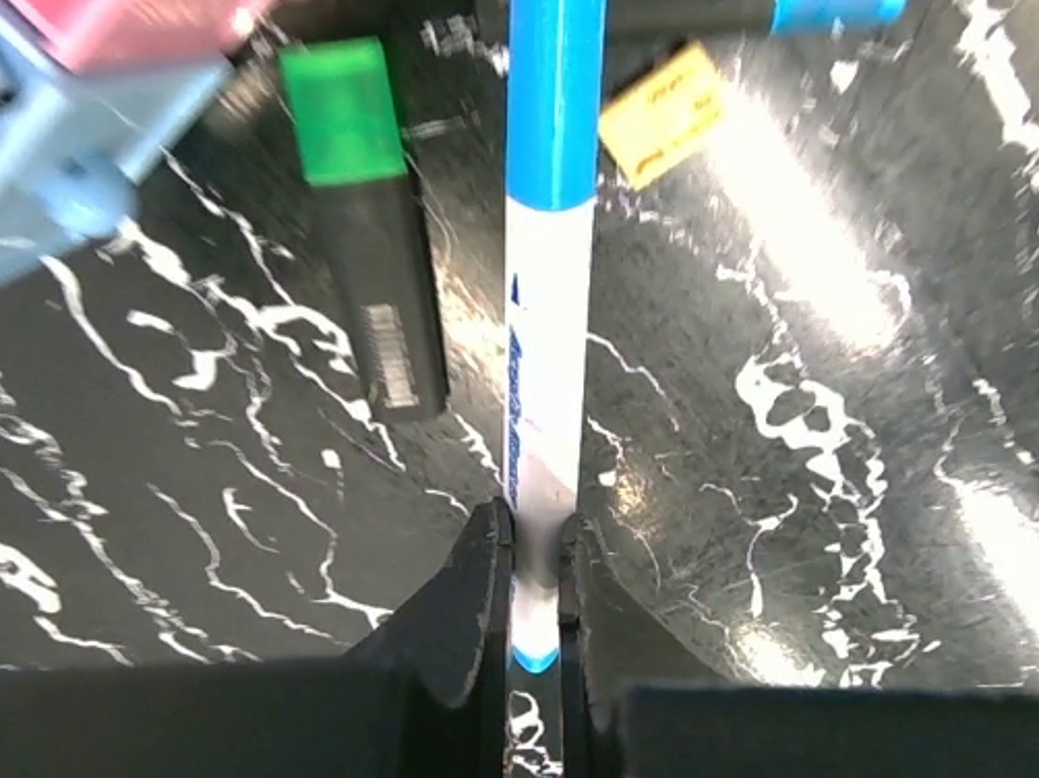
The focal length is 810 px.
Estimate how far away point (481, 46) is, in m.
0.21
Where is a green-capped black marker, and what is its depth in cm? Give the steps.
Position in the image: (340, 100)
Edges: (325, 44), (416, 418)
Apparent span = √((416 - 325)² + (418 - 44)²) = 385 px
Real span ≈ 10.4 cm
Distance = focal length · real span / apparent span = 810 · 10.4 / 385 = 21.9 cm
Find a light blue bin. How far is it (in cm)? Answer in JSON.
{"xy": [46, 187], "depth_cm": 17.5}
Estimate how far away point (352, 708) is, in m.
0.04
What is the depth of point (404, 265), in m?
0.22
